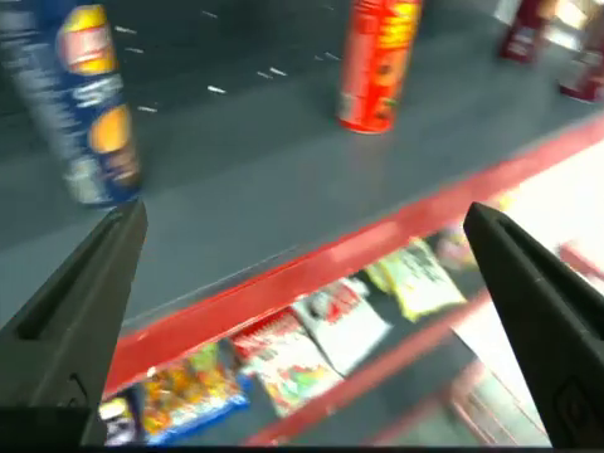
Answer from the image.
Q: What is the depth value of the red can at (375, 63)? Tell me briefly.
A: Somewhere near 18 inches.
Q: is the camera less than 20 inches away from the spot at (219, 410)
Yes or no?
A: No.
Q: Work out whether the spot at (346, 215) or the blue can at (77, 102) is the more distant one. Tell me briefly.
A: Probably the spot at (346, 215).
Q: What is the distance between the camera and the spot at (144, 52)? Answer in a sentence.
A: The spot at (144, 52) sits about 19 inches away.
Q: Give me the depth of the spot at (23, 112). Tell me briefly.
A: About 18 inches from the camera.
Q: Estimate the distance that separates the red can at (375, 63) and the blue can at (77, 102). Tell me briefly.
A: Close to 12 inches.
